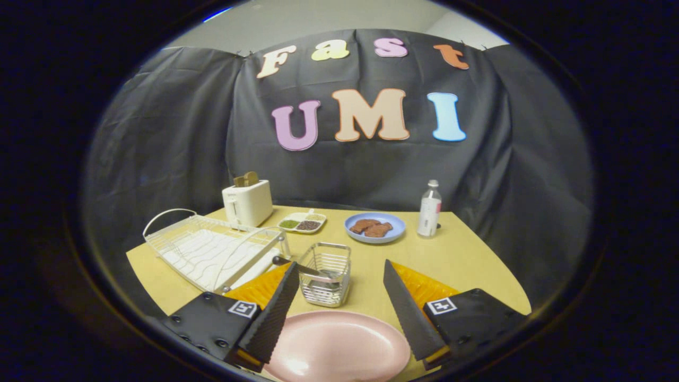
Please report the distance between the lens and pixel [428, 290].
84 mm

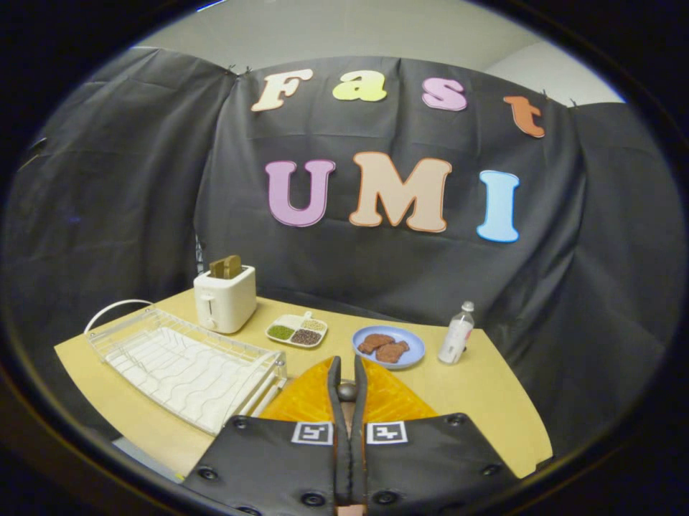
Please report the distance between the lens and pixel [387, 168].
819 mm

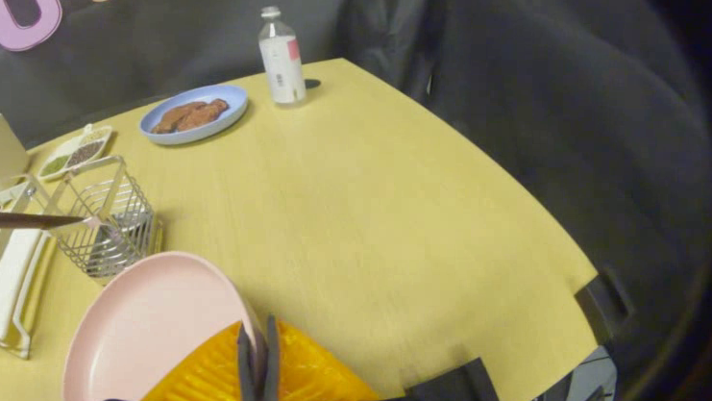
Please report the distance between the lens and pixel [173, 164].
427 mm

